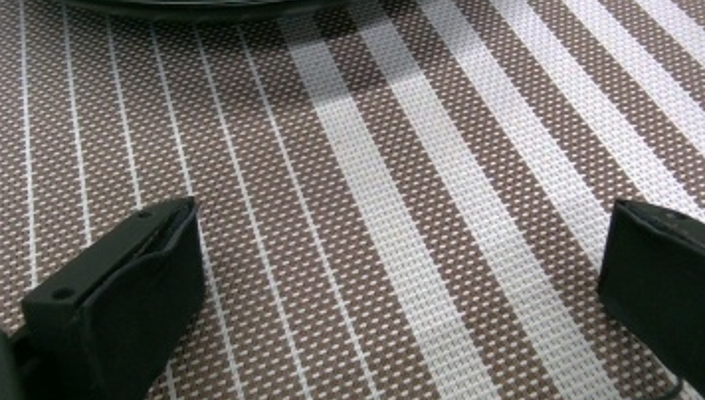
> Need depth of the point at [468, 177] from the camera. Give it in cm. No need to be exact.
11
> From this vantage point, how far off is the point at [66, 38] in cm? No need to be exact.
14
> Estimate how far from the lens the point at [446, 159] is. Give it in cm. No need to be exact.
11
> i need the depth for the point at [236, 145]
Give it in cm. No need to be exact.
12
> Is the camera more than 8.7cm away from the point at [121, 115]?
Yep
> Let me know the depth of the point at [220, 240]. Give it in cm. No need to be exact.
10
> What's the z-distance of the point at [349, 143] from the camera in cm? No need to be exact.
12
